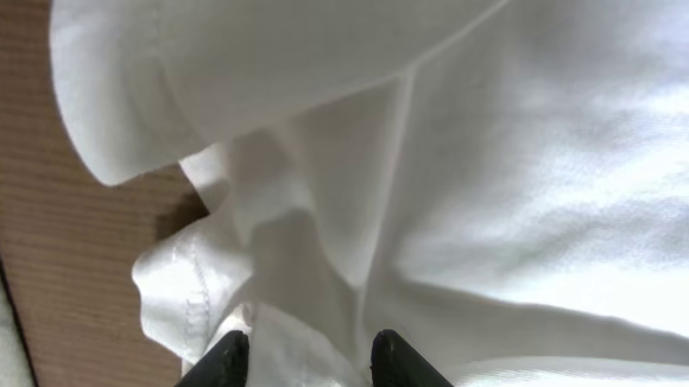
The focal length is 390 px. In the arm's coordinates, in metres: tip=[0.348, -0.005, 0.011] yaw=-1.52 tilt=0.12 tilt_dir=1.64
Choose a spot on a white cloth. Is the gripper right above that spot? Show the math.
White cloth: pixel (440, 172)
Spot straight below the gripper: (308, 346)
Gap right in the image: about 0.029 m
Gap up in the image: about 0.041 m
Image right, in the arm's axes = (cos(yaw), sin(yaw)) = (cos(-1.52), sin(-1.52)) = (0.051, -0.999)
Image up, in the arm's axes = (-sin(yaw), cos(yaw)) = (0.999, 0.051)
Move = gap right * image right + gap up * image up = 0.029 * (0.051, -0.999) + 0.041 * (0.999, 0.051) = (0.042, -0.027) m
Target = tip + move = (0.348, -0.005) + (0.042, -0.027) = (0.390, -0.032) m
Length of the move = sqrt(0.042^2 + (-0.027)^2) = 0.050 m
Lined up (within 0.02 m)? 0.050 >= 0.02, so no
